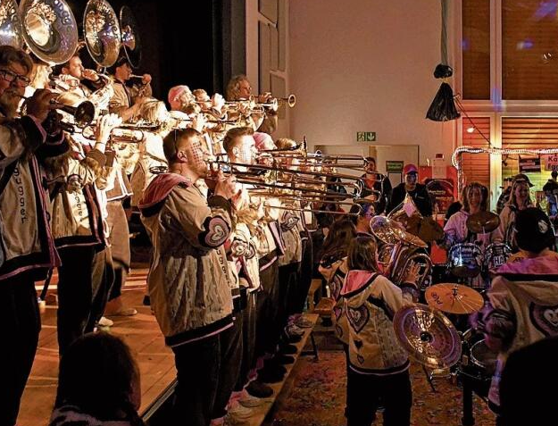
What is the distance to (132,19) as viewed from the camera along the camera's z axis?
611 cm

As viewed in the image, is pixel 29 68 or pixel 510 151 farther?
pixel 510 151

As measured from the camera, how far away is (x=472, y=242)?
21.5ft

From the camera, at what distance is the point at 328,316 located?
8407 millimetres

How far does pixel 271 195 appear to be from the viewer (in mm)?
4688

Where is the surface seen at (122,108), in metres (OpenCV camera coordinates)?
(-0.98, -0.65, 4.91)

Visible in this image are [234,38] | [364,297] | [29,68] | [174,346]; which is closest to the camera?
[29,68]

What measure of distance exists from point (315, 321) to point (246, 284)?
11.2 ft

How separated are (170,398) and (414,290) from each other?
61.0 inches

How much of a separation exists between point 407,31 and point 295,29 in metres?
1.99

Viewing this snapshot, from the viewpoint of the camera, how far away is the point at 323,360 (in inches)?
278

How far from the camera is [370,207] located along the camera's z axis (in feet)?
18.5

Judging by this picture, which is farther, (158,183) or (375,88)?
(375,88)

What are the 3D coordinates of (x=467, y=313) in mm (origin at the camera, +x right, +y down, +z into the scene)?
(1083, 575, 4509)

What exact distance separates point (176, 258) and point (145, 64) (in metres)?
5.20

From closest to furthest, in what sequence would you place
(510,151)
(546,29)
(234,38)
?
(234,38) < (510,151) < (546,29)

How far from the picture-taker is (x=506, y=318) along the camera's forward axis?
3.39 meters

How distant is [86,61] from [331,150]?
682 cm

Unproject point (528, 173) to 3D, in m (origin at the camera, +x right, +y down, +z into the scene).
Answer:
(4.52, -0.71, 14.24)

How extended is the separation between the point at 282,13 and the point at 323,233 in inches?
190

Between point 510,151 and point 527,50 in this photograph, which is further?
point 527,50

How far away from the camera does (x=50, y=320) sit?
18.9ft

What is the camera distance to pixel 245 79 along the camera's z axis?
656 centimetres
